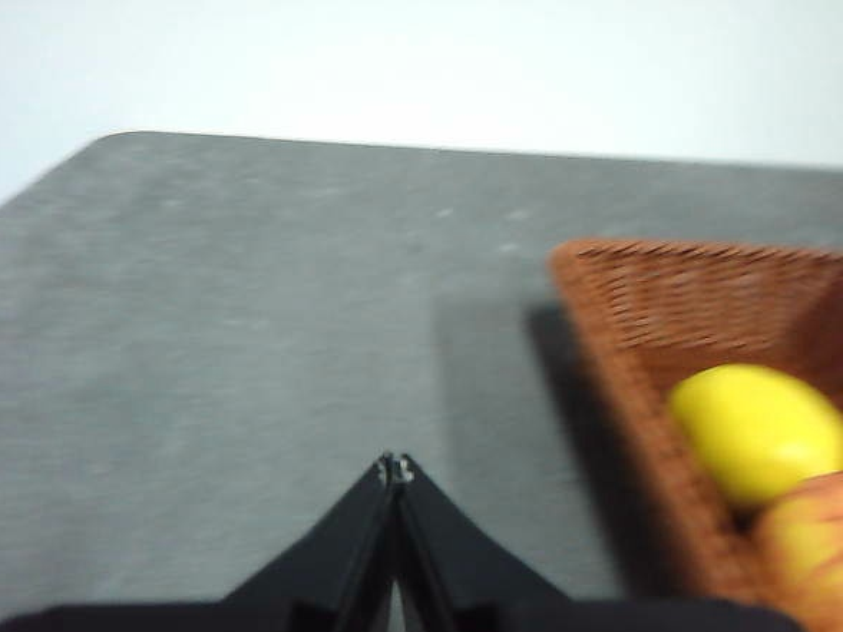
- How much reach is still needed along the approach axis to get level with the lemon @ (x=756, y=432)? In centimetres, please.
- Around 11 cm forward.
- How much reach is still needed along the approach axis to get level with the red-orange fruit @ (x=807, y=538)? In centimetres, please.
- Around 5 cm forward.
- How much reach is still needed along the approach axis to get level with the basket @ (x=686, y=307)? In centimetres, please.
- Around 26 cm forward.
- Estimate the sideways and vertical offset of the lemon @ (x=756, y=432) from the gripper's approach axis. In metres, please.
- The gripper should go 0.14 m right and 0.05 m down.
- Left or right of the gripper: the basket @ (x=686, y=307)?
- Right, as far as I can tell.
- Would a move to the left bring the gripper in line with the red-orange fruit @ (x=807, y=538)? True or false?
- False
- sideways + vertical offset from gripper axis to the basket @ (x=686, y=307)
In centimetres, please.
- You'd move 17 cm right and 4 cm down.
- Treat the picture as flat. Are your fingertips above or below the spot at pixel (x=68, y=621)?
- In the picture, the fingertips are above the spot at pixel (x=68, y=621).
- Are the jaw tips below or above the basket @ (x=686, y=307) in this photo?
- The jaw tips appear below the basket @ (x=686, y=307) in the photo.
